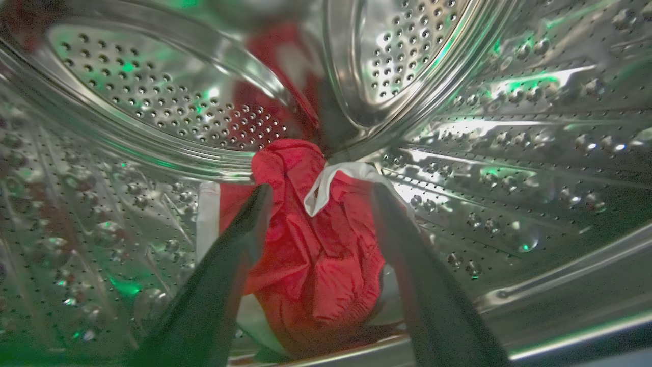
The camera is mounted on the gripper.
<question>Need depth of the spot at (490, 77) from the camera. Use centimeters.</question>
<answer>~28.8 centimeters</answer>
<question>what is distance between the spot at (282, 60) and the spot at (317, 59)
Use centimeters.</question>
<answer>~4.4 centimeters</answer>
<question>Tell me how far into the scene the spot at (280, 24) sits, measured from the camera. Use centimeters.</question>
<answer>~27.8 centimeters</answer>
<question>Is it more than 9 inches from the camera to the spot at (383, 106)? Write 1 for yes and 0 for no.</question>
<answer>1</answer>
